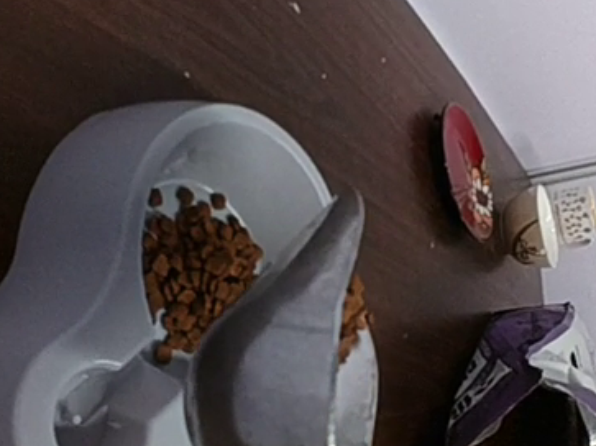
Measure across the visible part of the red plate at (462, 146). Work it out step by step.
True size ≈ 15.6 cm
Edges: (454, 105), (481, 240)
Apparent size = √((481 − 454)² + (240 − 105)²) = 138 px
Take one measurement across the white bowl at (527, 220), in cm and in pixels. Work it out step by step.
True size ≈ 10.2 cm
Edges: (524, 192), (535, 267)
Apparent size = √((535 − 524)² + (267 − 192)²) = 76 px
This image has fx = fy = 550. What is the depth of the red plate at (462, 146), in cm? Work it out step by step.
Depth = focal length × true size ÷ apparent size = 550 × 15.6 ÷ 138 = 62.2 cm
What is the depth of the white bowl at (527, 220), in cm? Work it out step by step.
Depth = focal length × true size ÷ apparent size = 550 × 10.2 ÷ 76 = 73.8 cm
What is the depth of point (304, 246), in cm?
12.0
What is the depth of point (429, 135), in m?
0.559
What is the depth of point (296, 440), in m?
0.091
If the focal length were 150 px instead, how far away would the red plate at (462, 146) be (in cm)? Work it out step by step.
Depth = focal length × true size ÷ apparent size = 150 × 15.6 ÷ 138 = 17.0 cm
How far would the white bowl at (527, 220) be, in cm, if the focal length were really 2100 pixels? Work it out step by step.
Depth = focal length × true size ÷ apparent size = 2100 × 10.2 ÷ 76 = 281.8 cm
